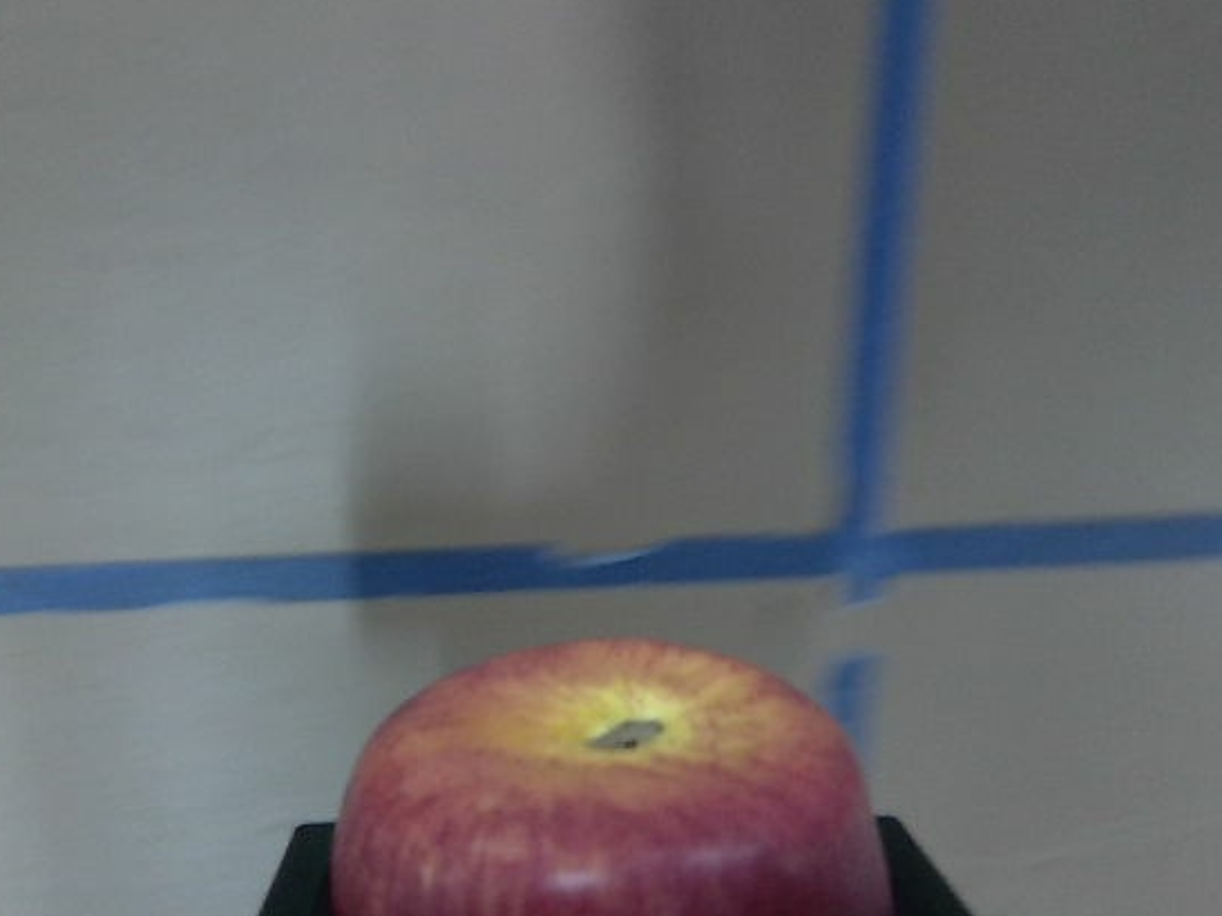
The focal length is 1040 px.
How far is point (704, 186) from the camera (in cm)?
20.3
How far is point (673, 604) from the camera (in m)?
0.223
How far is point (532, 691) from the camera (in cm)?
14.2
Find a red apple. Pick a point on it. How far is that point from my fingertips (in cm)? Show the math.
Where the fingertips would meet: at (593, 860), depth ≈ 16.0 cm
Red apple: at (593, 829), depth ≈ 11.5 cm
Forward = object depth − fingertip depth = 11.5 − 16.0 = -4.5 cm
Right of the fingertips ≈ -0.4 cm
Down from the fingertips ≈ -2.0 cm
Distance = √(forward² + right² + down²) = √((-4.5)² + (-0.4)² + (-2.0)²) = 4.9 cm
